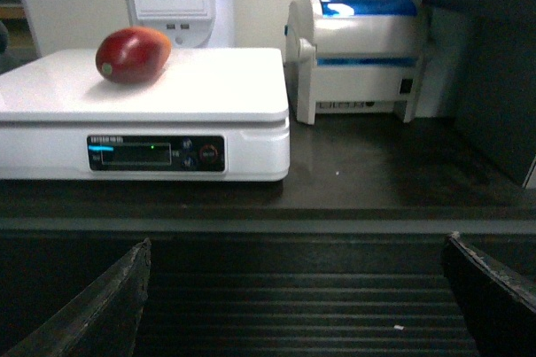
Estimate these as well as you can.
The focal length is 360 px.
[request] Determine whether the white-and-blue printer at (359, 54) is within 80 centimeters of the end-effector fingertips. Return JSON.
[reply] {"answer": true}
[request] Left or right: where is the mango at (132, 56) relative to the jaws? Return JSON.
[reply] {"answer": "left"}
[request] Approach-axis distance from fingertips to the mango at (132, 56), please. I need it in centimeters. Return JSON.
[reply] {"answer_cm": 29.3}
